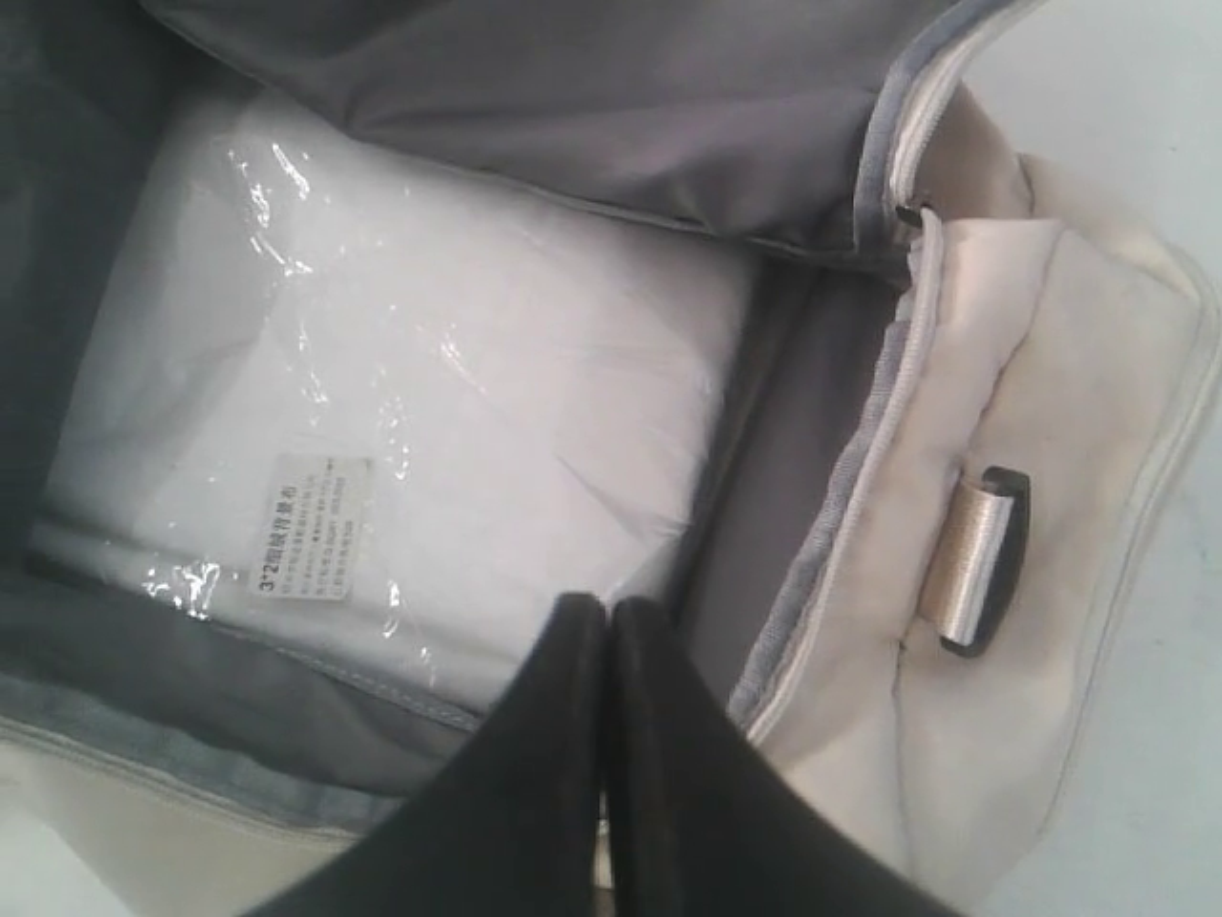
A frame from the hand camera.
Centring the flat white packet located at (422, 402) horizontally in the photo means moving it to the right.
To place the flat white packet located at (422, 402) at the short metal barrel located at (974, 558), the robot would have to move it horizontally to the right in the image.
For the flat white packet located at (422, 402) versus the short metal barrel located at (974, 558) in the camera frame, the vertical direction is up.
